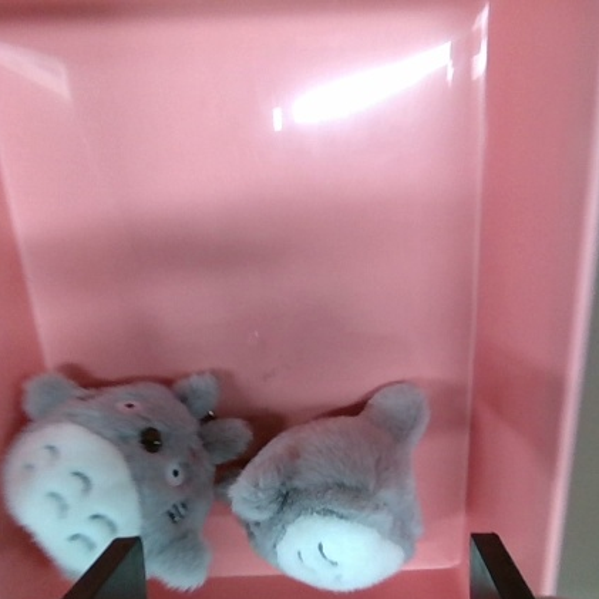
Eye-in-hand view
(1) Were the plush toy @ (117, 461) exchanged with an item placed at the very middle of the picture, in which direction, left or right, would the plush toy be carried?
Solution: right
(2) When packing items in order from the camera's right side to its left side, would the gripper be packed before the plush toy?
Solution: yes
